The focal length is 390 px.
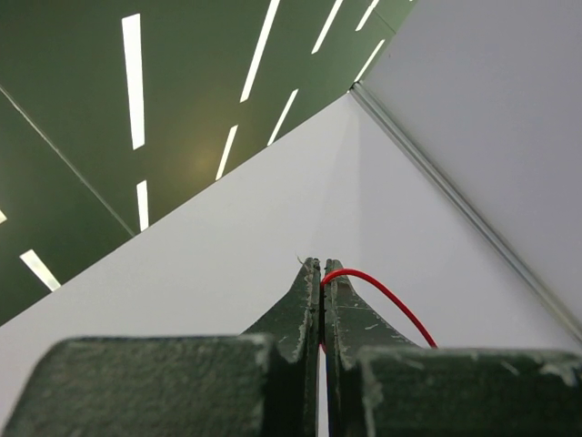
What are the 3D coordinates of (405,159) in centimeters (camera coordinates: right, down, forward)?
(30.5, -15.6, 102.4)

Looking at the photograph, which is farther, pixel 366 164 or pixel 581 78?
pixel 366 164

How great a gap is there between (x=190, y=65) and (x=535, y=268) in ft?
7.450

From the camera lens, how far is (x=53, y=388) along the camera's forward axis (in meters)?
0.034

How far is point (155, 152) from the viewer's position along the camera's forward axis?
9.214 feet

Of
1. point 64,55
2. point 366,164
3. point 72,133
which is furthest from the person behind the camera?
point 72,133

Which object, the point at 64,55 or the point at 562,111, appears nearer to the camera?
the point at 562,111

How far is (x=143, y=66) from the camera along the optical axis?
2.275 m

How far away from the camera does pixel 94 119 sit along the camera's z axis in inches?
89.16

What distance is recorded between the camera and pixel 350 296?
0.104 metres

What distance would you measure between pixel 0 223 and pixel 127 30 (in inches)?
47.32

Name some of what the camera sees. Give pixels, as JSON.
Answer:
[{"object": "cable", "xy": [394, 299]}]

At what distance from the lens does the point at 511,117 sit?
0.794 metres

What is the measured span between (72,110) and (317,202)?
179.2 centimetres

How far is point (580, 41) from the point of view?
0.631m

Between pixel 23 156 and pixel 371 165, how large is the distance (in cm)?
187.9

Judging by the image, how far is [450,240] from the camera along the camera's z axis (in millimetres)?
972

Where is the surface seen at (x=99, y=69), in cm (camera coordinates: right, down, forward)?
(-97.4, -76.1, 208.2)
